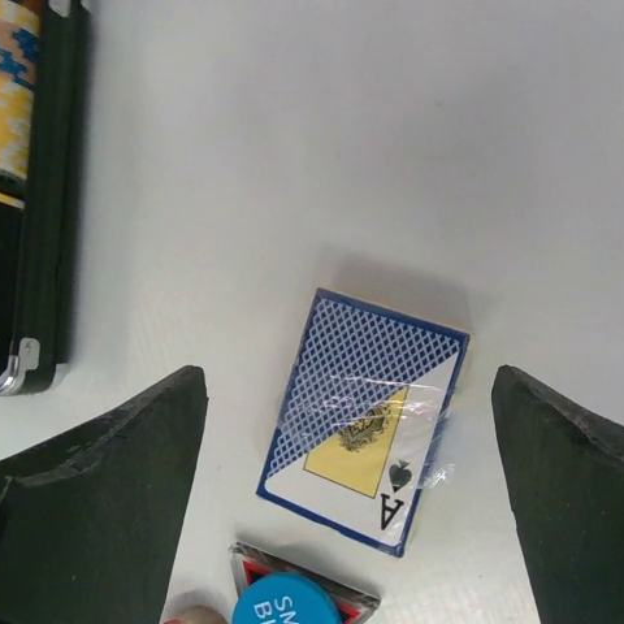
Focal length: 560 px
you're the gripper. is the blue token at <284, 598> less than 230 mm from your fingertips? Yes
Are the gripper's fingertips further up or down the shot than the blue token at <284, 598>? Up
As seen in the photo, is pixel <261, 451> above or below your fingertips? Below
